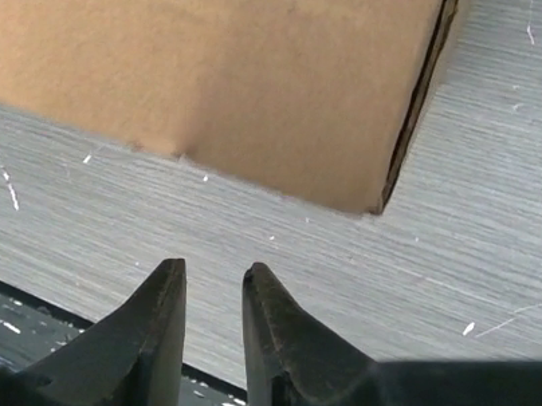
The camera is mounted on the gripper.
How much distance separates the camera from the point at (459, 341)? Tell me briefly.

Roughly 0.308m from the viewpoint.

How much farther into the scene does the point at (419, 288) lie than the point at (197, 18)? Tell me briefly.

0.213m behind.

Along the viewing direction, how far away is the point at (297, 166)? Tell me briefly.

0.091m.

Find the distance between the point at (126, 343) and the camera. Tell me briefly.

Estimated at 0.088m.

